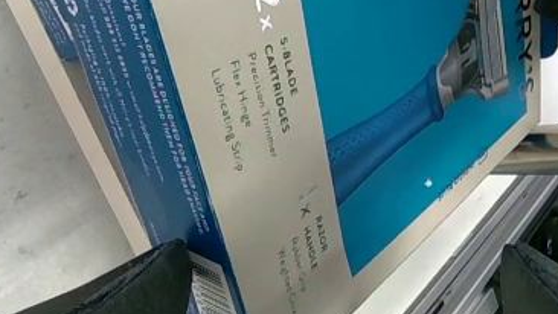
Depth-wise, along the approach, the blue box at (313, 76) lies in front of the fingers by 3.3 cm.
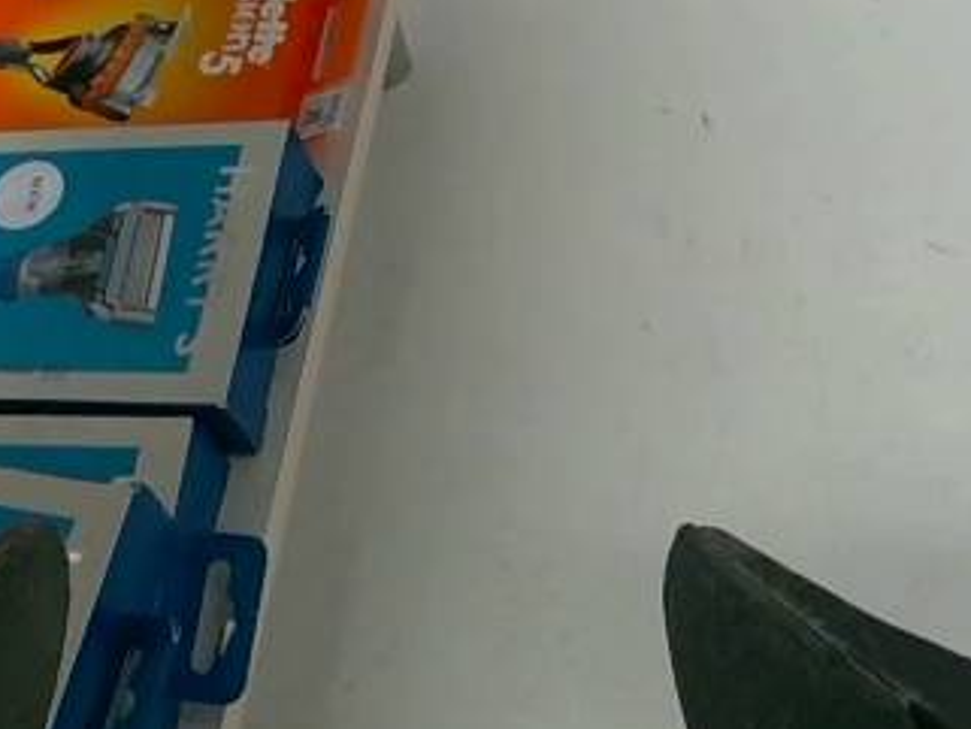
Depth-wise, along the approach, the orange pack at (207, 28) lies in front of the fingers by 31.2 cm.
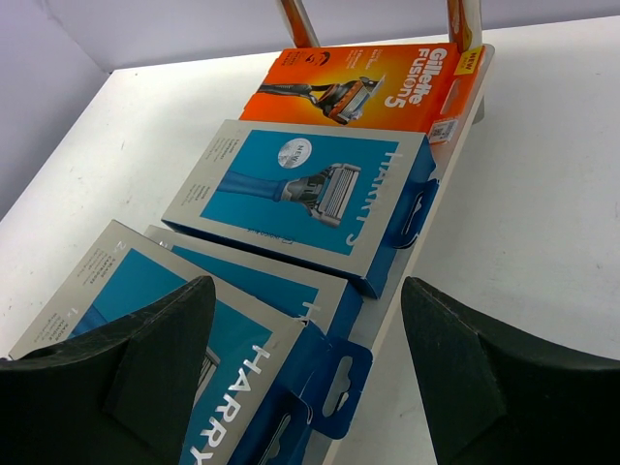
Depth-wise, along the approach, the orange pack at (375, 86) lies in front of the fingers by 20.8 cm.
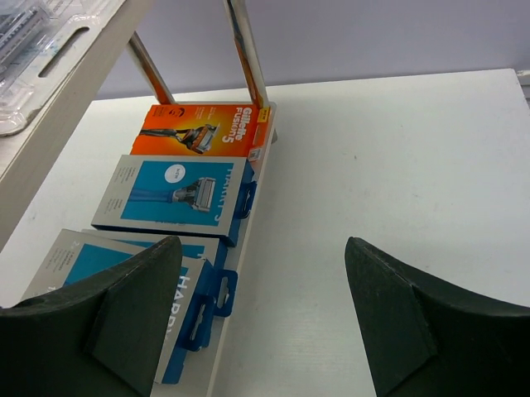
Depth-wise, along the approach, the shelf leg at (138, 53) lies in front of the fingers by 35.3 cm.
